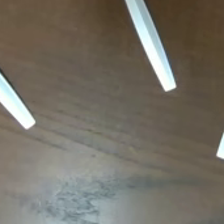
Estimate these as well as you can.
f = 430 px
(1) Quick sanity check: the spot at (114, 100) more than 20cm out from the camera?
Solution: Yes.
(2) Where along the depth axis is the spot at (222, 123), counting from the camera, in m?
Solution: 0.275m.
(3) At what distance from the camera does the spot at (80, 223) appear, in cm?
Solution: 28.9cm.
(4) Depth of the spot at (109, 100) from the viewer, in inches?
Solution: 10.9in.
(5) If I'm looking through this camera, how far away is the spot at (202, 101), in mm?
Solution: 273mm.
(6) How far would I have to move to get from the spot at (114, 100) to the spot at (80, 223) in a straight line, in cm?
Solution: 8.5cm.
